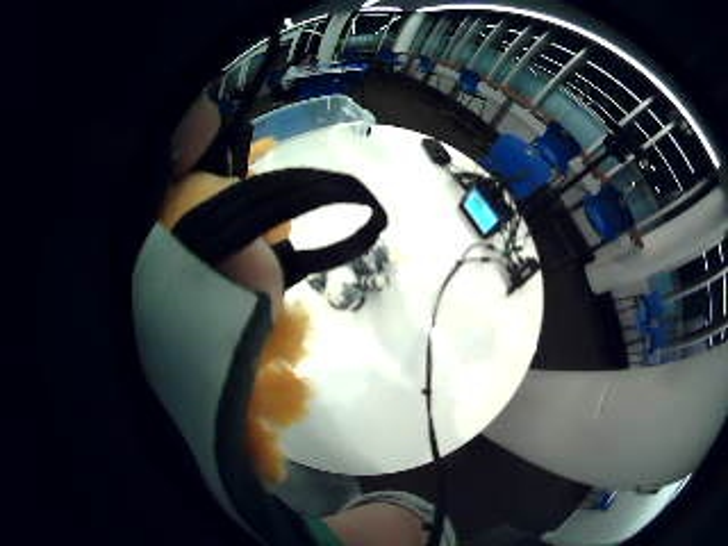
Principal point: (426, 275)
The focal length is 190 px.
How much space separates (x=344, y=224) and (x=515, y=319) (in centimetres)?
45.5

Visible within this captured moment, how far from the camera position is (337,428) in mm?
228

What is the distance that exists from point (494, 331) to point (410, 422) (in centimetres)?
26.0

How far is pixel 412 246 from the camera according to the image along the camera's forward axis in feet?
1.349

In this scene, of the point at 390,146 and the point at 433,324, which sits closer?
the point at 433,324

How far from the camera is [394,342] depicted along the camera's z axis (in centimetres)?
32.1

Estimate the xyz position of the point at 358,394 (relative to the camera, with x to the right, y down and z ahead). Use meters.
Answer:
(-0.119, 0.208, 0.267)

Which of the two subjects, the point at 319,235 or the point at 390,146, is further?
the point at 390,146

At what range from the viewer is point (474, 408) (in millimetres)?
305

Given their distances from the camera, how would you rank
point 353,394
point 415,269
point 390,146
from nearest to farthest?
1. point 353,394
2. point 415,269
3. point 390,146

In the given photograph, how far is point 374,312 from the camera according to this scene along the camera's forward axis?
329 millimetres

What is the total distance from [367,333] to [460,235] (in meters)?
0.323

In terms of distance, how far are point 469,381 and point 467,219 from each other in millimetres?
401

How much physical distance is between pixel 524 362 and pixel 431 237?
1.234 ft

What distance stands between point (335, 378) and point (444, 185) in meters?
0.575

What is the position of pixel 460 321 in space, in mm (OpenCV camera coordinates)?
(70, 97, 376)

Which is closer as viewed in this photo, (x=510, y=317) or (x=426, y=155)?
(x=510, y=317)

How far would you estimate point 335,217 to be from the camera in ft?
1.227

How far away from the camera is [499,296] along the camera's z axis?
0.429 metres

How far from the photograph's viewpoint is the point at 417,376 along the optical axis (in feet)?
1.022

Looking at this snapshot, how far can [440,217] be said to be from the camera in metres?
0.473

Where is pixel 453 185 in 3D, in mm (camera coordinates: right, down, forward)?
(86, -287, 549)

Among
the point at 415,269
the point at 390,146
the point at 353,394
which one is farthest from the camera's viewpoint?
the point at 390,146
